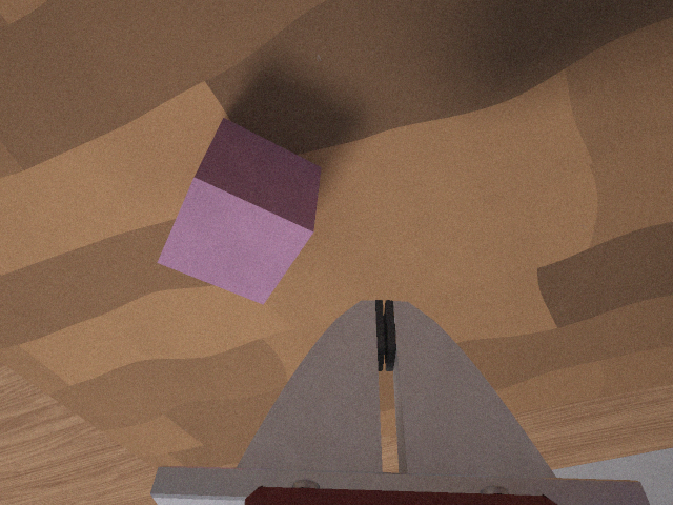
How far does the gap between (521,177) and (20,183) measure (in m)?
0.201

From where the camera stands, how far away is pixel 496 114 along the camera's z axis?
16.8cm

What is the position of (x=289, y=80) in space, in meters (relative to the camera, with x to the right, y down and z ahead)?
(-0.016, -0.059, 0.162)

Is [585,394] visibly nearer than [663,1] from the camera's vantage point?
No

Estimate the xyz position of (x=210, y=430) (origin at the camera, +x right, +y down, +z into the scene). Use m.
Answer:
(-0.085, 0.121, 0.322)

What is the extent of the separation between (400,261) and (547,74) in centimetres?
9.5

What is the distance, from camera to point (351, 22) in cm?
15.0

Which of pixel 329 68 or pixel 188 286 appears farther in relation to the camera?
pixel 188 286

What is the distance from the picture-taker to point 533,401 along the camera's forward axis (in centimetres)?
28.4

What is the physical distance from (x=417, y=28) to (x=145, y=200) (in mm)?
126

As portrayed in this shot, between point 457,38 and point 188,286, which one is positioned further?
point 188,286

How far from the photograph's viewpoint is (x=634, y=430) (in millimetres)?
304

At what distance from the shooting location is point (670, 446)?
315mm

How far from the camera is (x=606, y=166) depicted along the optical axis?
180 millimetres

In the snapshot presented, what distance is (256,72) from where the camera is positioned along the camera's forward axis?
0.161m

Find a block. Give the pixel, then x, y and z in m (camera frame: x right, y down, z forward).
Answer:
(244, 214), at (-0.029, -0.012, 0.150)

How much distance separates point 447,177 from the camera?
185 mm

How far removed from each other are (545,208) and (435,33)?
86 mm
